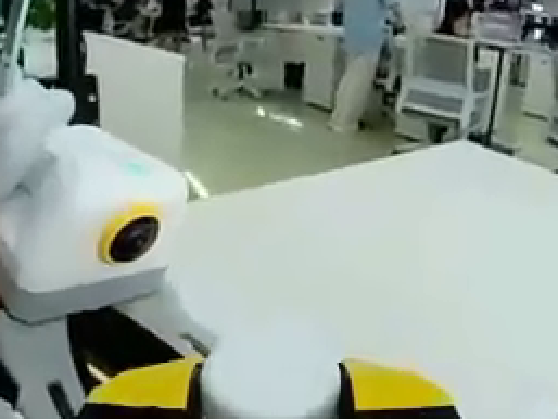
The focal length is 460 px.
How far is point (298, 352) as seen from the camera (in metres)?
0.107

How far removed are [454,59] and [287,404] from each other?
9.271 feet

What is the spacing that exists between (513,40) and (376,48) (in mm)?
1067

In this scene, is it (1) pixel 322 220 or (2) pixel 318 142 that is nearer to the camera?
(1) pixel 322 220

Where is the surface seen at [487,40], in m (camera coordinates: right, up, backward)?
(1.556, 1.207, -2.967)

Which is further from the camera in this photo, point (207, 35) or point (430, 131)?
point (207, 35)

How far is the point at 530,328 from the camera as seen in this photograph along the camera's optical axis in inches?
14.58

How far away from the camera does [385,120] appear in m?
3.809

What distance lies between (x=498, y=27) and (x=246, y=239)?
10.497 ft

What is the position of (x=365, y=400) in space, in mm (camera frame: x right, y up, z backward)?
(19, -43, -94)

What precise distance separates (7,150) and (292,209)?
45.7 centimetres

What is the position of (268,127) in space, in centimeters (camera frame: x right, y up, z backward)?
(-8.5, 66.4, -365.2)

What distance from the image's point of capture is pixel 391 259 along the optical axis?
0.481m

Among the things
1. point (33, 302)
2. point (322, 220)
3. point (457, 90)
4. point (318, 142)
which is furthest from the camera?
point (318, 142)

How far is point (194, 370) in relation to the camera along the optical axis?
10.3 centimetres

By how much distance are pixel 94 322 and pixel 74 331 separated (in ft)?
0.081

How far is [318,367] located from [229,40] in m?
4.945

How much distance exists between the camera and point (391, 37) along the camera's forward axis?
3.321 meters

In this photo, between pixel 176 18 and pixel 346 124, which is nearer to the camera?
pixel 346 124

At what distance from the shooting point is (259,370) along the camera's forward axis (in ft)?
0.338

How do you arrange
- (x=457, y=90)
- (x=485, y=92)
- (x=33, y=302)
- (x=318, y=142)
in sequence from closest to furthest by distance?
1. (x=33, y=302)
2. (x=457, y=90)
3. (x=485, y=92)
4. (x=318, y=142)

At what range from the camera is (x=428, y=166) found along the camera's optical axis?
76.1 centimetres

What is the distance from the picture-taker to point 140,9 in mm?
4639
